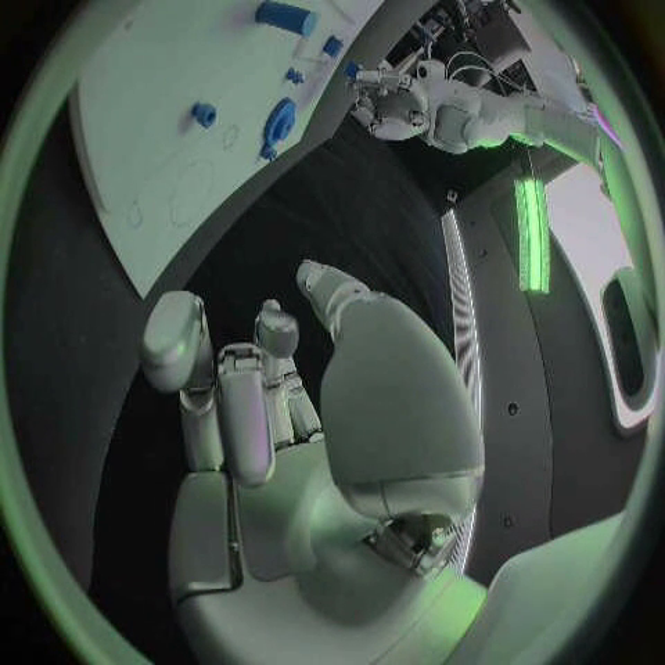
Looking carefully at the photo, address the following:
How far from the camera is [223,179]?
0.184 metres

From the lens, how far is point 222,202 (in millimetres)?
230

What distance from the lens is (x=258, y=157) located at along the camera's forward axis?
22.8cm

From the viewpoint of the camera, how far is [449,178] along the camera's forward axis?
2.081 m

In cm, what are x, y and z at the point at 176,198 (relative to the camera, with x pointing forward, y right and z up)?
(12.3, -14.2, 10.0)

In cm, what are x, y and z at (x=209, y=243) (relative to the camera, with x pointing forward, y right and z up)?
(26.8, -20.1, 12.2)

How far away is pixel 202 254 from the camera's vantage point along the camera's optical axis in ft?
0.865

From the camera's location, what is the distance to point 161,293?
0.188 metres

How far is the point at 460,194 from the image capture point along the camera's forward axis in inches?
85.21

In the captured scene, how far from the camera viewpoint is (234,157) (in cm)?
17.3

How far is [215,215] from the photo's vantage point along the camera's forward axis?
23.4 centimetres
